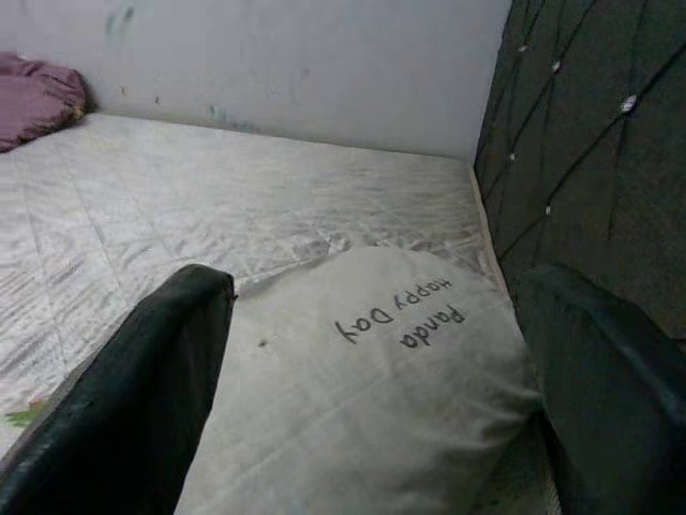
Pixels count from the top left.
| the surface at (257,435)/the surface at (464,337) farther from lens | The surface at (464,337). |
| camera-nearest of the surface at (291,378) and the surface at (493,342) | The surface at (291,378). |
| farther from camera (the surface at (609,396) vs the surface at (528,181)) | The surface at (528,181). |
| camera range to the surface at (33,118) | 120.5 cm. |
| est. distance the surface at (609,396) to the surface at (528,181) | 68.8 cm. |
